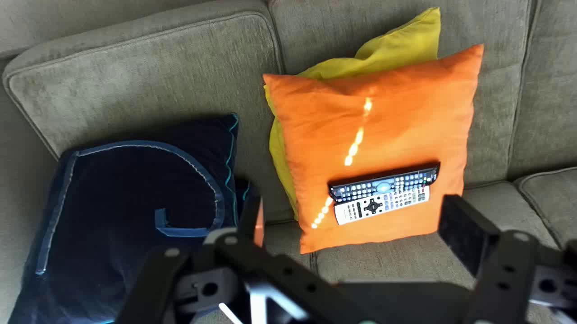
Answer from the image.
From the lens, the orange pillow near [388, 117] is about 0.591 metres away.
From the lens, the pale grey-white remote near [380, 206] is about 0.667 metres away.
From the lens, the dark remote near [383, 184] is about 0.633 metres away.
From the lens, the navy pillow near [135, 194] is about 0.585 metres away.
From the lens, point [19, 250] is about 0.663 metres away.
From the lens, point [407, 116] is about 0.588 metres away.
